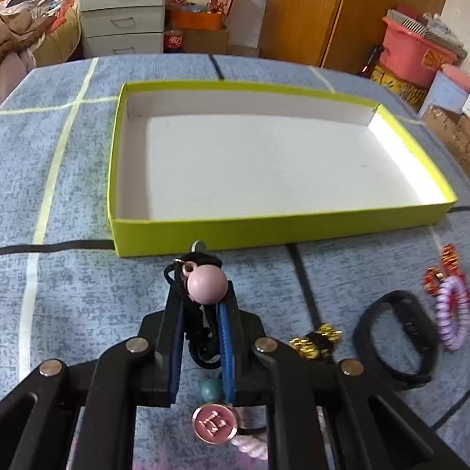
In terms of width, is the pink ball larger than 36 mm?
No.
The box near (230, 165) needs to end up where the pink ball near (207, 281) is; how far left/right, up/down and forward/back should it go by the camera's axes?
Left: 20 mm, down: 62 mm, back: 108 mm.
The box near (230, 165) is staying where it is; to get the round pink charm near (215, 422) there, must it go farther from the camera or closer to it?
Farther.
